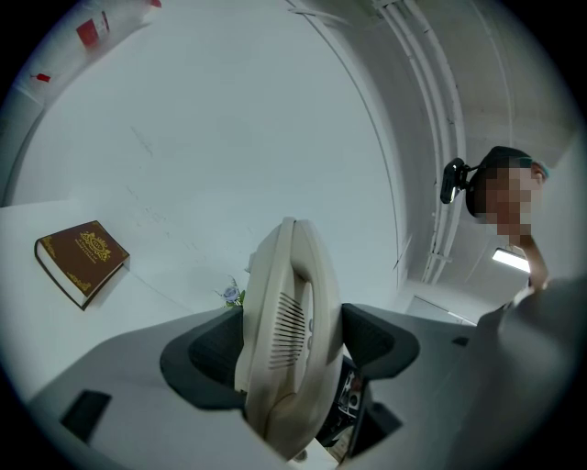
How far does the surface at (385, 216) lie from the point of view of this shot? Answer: 0.977 m
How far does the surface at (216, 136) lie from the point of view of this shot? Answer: 0.333 m
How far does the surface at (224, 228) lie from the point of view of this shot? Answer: 0.413 m
